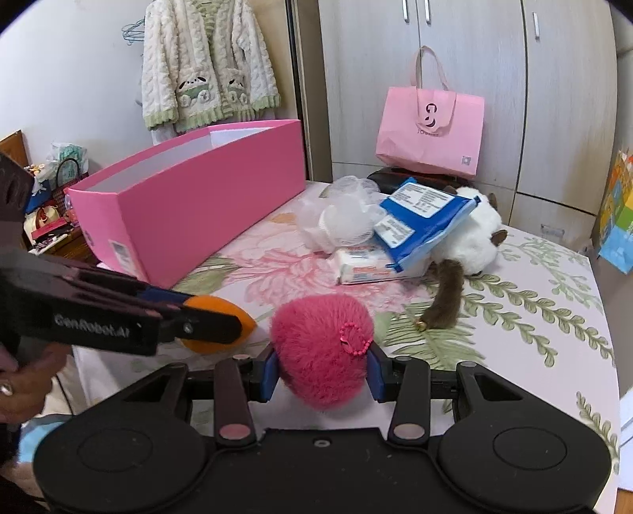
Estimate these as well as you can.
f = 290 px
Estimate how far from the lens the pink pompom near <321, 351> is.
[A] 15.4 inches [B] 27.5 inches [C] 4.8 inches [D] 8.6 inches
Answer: [C]
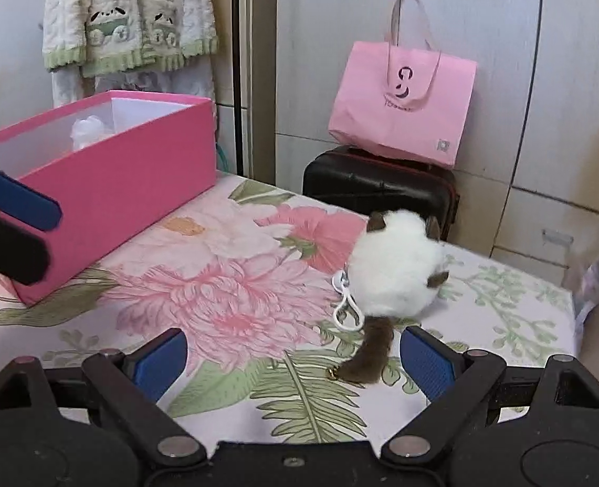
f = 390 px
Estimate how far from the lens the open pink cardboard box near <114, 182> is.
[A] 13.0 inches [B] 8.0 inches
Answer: [A]
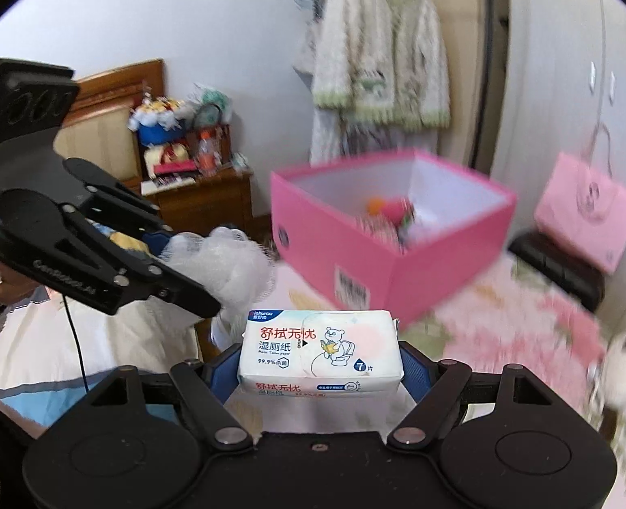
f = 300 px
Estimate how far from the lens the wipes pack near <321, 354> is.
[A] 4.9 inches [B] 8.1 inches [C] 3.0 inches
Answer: [A]
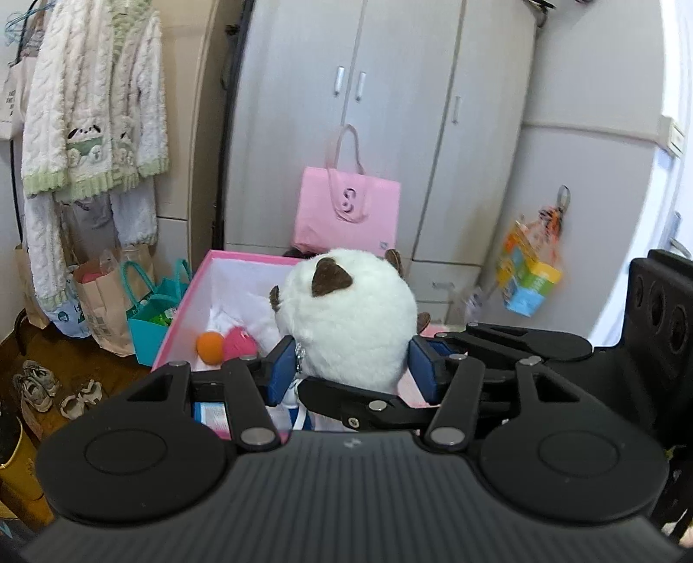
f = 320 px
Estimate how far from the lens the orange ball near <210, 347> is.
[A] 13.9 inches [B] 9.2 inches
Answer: [A]
